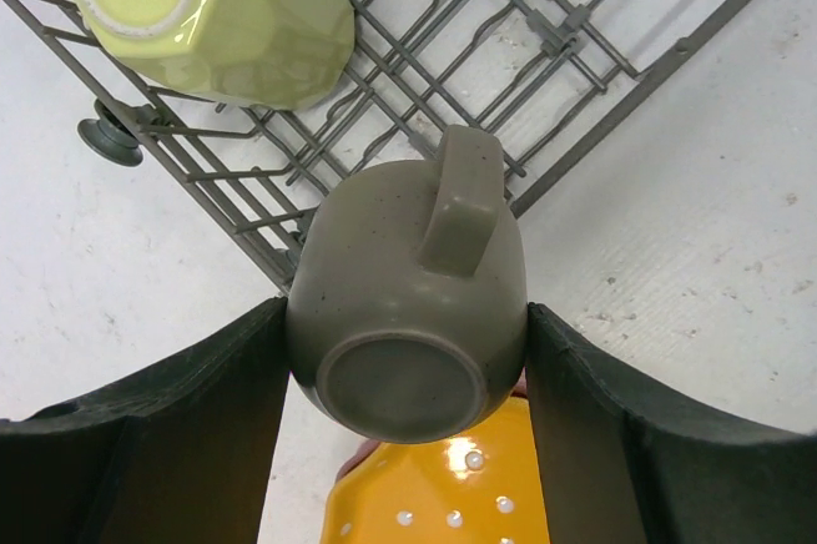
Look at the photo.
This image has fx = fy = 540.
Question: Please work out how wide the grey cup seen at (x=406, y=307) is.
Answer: Maybe 5.6 centimeters.

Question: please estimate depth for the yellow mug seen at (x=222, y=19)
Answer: Depth: 19.1 centimeters.

